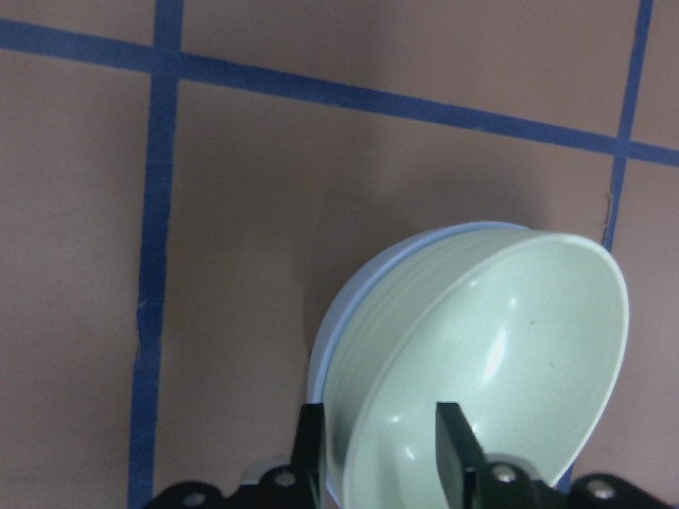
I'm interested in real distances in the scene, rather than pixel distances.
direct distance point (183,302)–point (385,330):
9 centimeters.
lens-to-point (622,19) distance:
26 centimeters.
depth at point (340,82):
21 centimeters.
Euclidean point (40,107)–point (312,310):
13 centimeters.
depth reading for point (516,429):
23 centimeters.
